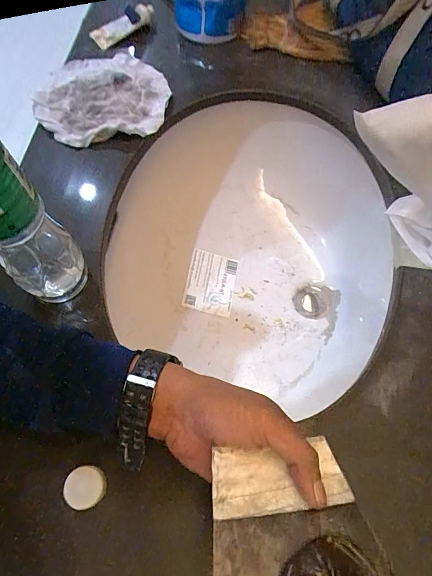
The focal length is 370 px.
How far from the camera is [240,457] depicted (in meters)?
0.252

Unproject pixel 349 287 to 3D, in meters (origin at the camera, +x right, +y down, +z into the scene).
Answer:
(0.209, -0.001, 0.588)

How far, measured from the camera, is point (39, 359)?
315mm

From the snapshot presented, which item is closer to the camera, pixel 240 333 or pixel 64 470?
pixel 64 470

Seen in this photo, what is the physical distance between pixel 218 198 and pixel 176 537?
0.473 metres

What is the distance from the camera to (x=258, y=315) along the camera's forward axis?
57.2cm

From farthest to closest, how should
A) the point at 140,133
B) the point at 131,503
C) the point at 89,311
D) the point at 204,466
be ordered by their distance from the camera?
the point at 140,133
the point at 89,311
the point at 131,503
the point at 204,466

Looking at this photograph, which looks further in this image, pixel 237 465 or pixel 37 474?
pixel 37 474

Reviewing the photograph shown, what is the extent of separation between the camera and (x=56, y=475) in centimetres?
31.1

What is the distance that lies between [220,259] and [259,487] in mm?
399

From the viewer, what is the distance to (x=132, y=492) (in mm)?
310

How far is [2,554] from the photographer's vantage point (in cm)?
29.5

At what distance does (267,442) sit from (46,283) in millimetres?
236

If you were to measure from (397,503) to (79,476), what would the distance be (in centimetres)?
26.8

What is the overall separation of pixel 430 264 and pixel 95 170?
1.307 feet

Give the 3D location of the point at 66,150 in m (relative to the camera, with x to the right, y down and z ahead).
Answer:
(-0.185, -0.170, 0.464)

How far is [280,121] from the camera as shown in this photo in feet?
1.854

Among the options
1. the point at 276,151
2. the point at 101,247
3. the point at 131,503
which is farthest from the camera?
the point at 276,151

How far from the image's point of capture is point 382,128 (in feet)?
0.930

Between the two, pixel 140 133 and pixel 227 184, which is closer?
pixel 140 133

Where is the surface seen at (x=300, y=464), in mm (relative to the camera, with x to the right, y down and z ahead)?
(53, 111, 235)

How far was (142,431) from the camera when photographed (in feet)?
0.914

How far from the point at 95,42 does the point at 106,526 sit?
600 millimetres
